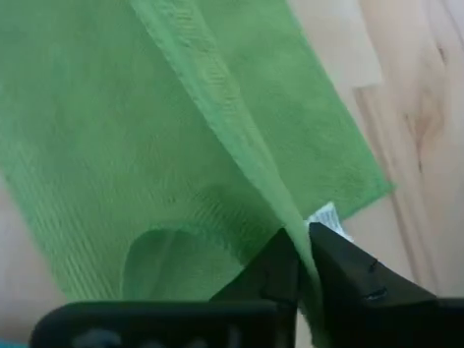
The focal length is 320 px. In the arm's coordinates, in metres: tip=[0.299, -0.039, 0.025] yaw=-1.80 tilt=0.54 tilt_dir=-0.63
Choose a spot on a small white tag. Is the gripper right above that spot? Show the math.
Small white tag: pixel (326, 212)
Where the gripper would land: (276, 229)
Error right in the picture ~ 0.025 m
Error up in the picture ~ 0.008 m
Picture right, in the arm's axes = (cos(yaw), sin(yaw)) = (cos(-1.80), sin(-1.80)) = (-0.227, -0.974)
Picture up, in the arm's axes = (-sin(yaw), cos(yaw)) = (0.974, -0.227)
Move = error right * picture right + error up * picture up = 0.025 * (-0.227, -0.974) + 0.008 * (0.974, -0.227) = (0.002, -0.026) m
Goal = tip + move = (0.299, -0.039) + (0.002, -0.026) = (0.301, -0.065) m
Distance to move = sqrt(0.002**2 + (-0.026)**2) = 0.026 m
Lined up (within 0.02 m)? 0.026 >= 0.02, so no
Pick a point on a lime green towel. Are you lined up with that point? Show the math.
Lime green towel: pixel (163, 122)
Where the gripper would land: (276, 229)
Error right in the picture ~ -0.052 m
Error up in the picture ~ 0.047 m
Picture right, in the arm's axes = (cos(yaw), sin(yaw)) = (cos(-1.80), sin(-1.80)) = (-0.227, -0.974)
Picture up, in the arm's axes = (-sin(yaw), cos(yaw)) = (0.974, -0.227)
Move = error right * picture right + error up * picture up = -0.052 * (-0.227, -0.974) + 0.047 * (0.974, -0.227) = (0.058, 0.040) m
Goal = tip + move = (0.299, -0.039) + (0.058, 0.040) = (0.357, 0.001) m
Distance to move = sqrt(0.058**2 + 0.040**2) = 0.070 m
Lined up (within 0.02 m)? 0.070 >= 0.02, so no
